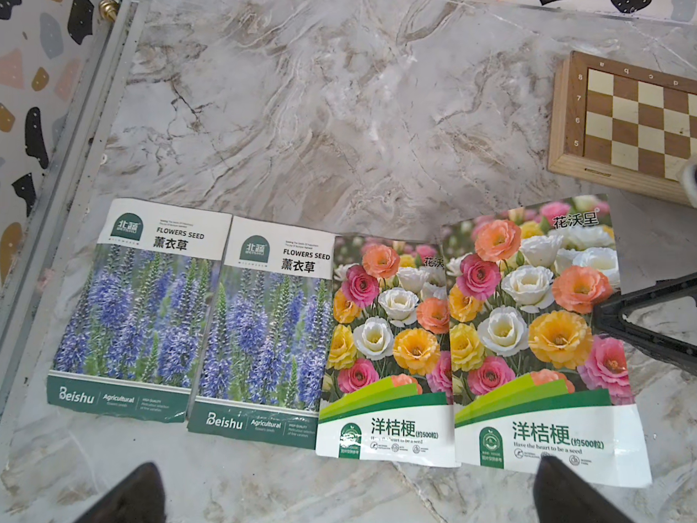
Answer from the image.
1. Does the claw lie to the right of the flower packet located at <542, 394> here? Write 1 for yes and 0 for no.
0
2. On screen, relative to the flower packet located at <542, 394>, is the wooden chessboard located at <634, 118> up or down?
Up
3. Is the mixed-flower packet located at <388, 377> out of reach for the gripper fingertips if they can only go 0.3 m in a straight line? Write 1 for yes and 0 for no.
0
